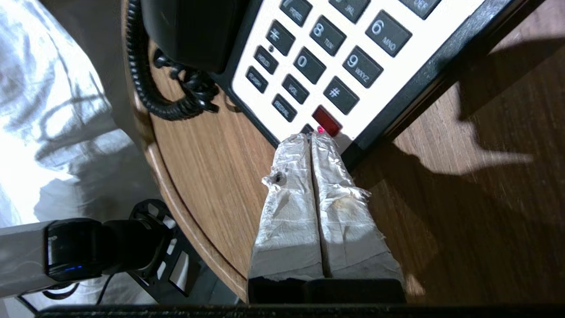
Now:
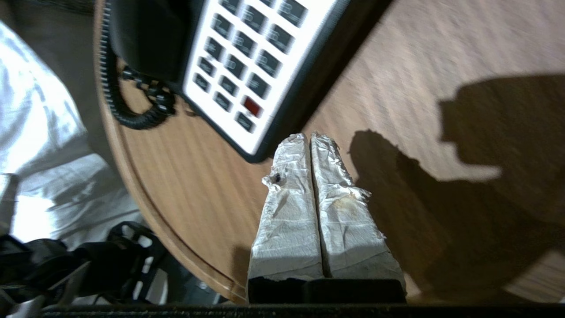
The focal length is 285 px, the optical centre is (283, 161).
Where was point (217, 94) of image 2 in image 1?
[276, 97]
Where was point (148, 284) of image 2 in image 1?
[172, 266]
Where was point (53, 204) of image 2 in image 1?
[78, 179]
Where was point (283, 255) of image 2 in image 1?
moved
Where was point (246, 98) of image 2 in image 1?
[320, 108]
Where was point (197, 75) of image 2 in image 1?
[251, 69]
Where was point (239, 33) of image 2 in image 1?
[320, 18]
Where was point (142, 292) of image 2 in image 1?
[165, 272]
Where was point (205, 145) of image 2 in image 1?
[249, 149]
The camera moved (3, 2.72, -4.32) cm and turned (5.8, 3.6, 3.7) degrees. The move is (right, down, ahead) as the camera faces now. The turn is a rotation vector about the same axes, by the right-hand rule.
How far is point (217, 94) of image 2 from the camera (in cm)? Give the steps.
In image 1: (276, 97)
Lens distortion: small
Without the rotation = (276, 97) rotated by (-5.8, -3.6, -3.7) degrees = (255, 128)
Disparity in x = 255 - 217 = 38 px
Pixels from centre = 255 - 283 = -28 px
Depth = (focal length * move right - pixels from centre * move ahead) / disparity = (285 * 3 - (-28) * (-4.32)) / 38 = (855 - 120.96) / 38 = 734.04 / 38 = 19.3 cm
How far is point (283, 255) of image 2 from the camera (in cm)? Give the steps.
In image 1: it moved, so can't triangulate
Estimated depth ~ 7.3 cm
